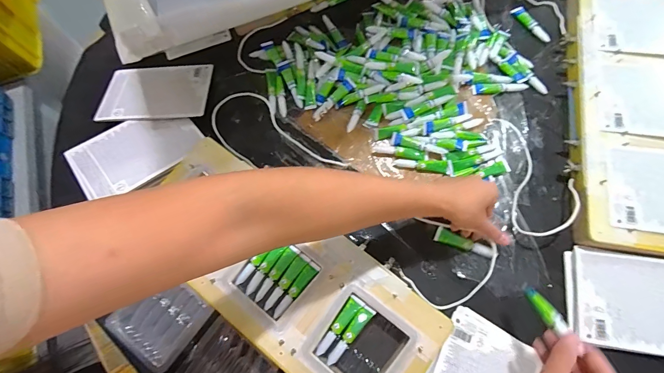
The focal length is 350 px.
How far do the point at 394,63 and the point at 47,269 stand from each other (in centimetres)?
47.7

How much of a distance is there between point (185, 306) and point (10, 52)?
0.771m

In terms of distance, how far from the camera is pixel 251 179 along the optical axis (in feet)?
0.932

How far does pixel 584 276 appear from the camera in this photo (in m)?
0.431

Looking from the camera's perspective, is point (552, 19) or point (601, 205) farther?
point (552, 19)

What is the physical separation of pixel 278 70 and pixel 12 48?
0.671 m

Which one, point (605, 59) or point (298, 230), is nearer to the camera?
point (298, 230)

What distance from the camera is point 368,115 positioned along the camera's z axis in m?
0.532

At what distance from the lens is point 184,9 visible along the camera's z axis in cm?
44.6

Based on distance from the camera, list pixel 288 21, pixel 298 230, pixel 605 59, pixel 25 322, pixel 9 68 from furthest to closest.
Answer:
pixel 9 68, pixel 288 21, pixel 605 59, pixel 298 230, pixel 25 322

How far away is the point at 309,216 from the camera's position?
0.983 feet

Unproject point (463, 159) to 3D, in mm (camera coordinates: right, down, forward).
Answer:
(191, -39, 495)

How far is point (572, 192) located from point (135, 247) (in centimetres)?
50.3

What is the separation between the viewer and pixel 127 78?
601 mm

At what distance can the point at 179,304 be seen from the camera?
46.7 cm

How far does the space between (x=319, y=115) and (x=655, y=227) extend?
1.540 ft

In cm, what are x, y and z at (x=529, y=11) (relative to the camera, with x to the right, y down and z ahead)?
(33.4, -29.6, 57.7)

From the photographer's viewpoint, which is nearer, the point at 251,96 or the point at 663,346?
the point at 663,346

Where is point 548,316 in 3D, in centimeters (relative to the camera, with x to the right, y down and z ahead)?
(22.5, 13.5, 34.9)

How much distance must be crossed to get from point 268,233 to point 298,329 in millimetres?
187

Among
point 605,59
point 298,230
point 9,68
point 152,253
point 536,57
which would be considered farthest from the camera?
point 9,68

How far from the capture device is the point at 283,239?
0.308 m

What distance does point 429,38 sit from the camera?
55.1 centimetres
